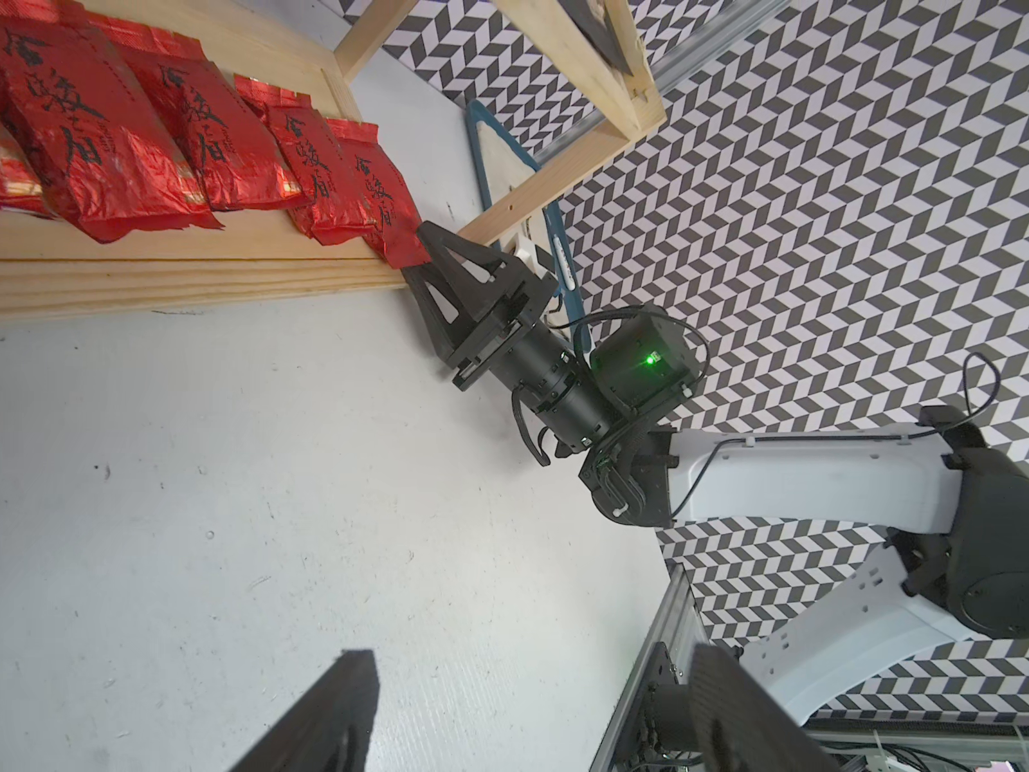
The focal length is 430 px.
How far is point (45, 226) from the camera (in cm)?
17.5
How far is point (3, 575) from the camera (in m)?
0.156
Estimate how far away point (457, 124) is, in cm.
55.0
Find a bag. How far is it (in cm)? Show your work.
Location: (393, 239)
Edge pixels: (359, 122), (404, 267)
Span in pixels = √((404 - 359)² + (267 - 122)²) = 152 px
Real span ≈ 11.2 cm
Depth = focal length · real span / span in pixels = 430 · 11.2 / 152 = 31.7 cm
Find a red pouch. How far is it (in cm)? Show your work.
Location: (62, 89)
Edge pixels: (22, 147), (136, 79)
Span in pixels = √((136 - 22)² + (147 - 79)²) = 133 px
Real span ≈ 5.8 cm
Depth = focal length · real span / span in pixels = 430 · 5.8 / 133 = 18.8 cm
